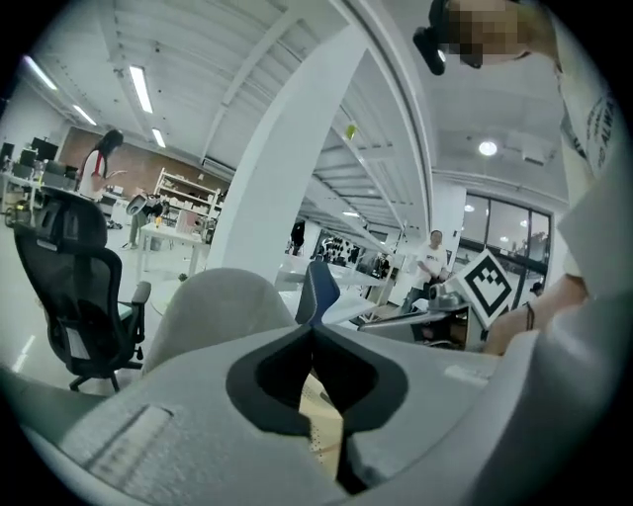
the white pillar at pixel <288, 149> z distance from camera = 44.2 centimetres.
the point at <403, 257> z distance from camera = 445.1 centimetres.
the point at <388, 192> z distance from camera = 311.1 centimetres.
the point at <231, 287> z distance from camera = 33.9 centimetres.
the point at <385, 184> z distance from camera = 282.7 centimetres.
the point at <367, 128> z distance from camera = 160.0 centimetres.
